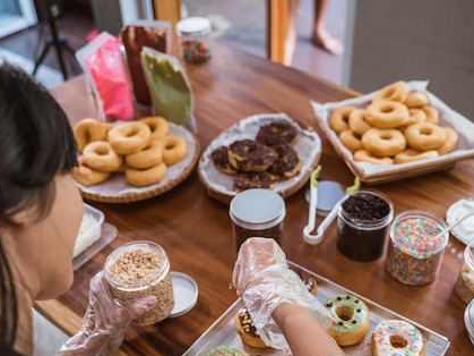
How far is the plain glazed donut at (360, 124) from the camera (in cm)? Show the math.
Opposite edges: (359, 108), (359, 136)
Actual size ≈ 8.4 cm
Size in pixels = 136 - 108 = 28 px
Focal length ≈ 520 px
Depth = focal length · actual size / size in pixels = 520 · 8.4 / 28 = 156.0 cm
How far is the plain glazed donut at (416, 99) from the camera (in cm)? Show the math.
Opposite edges: (404, 102), (428, 102)
Actual size ≈ 7.6 cm
Size in pixels = 428 - 404 = 24 px
Depth = focal length · actual size / size in pixels = 520 · 7.6 / 24 = 164.7 cm
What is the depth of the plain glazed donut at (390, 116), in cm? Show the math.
Opposite edges: (365, 115), (409, 115)
Actual size ≈ 13.1 cm
Size in pixels = 409 - 365 = 44 px
Depth = focal length · actual size / size in pixels = 520 · 13.1 / 44 = 154.8 cm
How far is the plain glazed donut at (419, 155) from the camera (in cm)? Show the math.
Opposite edges: (393, 159), (438, 151)
Actual size ≈ 13.0 cm
Size in pixels = √((438 - 393)² + (159 - 151)²) = 46 px
Depth = focal length · actual size / size in pixels = 520 · 13.0 / 46 = 147.0 cm
